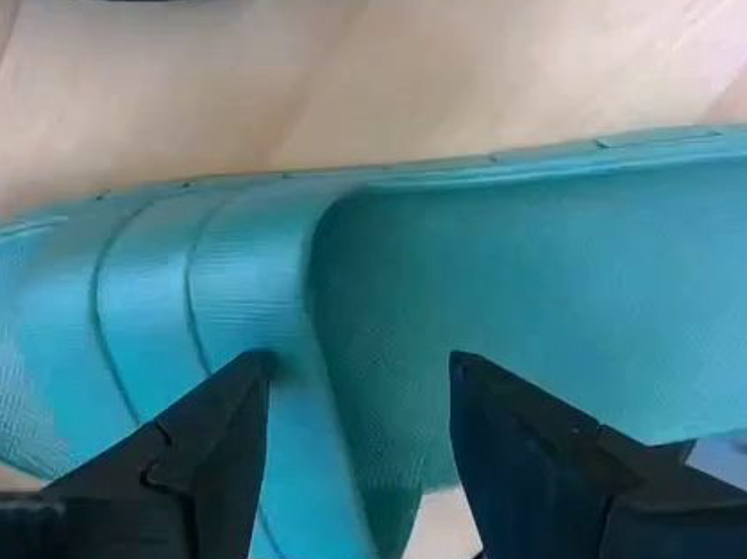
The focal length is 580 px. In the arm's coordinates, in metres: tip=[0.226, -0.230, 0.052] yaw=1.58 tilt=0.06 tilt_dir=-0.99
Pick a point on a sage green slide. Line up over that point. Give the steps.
Sage green slide: pixel (579, 274)
Going straight down, the gripper lands at: (363, 283)
Offset right in the picture ≈ 0.061 m
Offset up in the picture ≈ -0.001 m
Picture right, in the arm's axes = (cos(yaw), sin(yaw)) = (cos(1.58), sin(1.58)) = (-0.009, 1.000)
Picture up, in the arm's axes = (-sin(yaw), cos(yaw)) = (-1.000, -0.009)
Move = offset right × picture right + offset up × picture up = 0.061 × (-0.009, 1.000) + (-0.001) × (-1.000, -0.009) = (0.000, 0.061) m
Target = tip + move = (0.226, -0.230) + (0.000, 0.061) = (0.226, -0.169) m
Length of the move = √(0.000² + 0.061²) = 0.061 m
Lined up before the move (within 0.02 m)? 0.061 ≥ 0.02, so no
